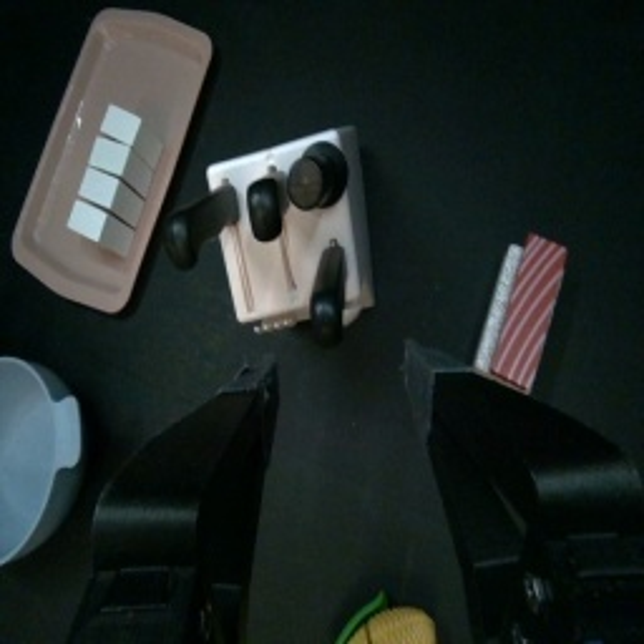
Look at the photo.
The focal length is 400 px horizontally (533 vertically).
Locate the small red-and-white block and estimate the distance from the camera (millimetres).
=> (x=521, y=303), 276 mm
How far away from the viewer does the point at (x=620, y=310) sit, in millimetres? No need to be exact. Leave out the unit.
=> 279
